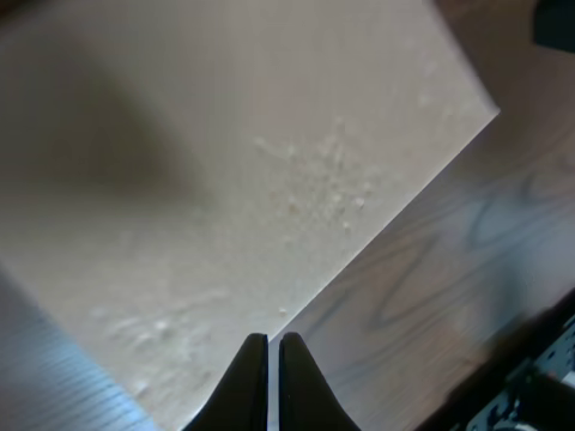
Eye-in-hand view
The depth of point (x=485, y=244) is 16.8 in.
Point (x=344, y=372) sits 13.9 in from the camera.
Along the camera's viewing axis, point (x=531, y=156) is 17.3 in out.
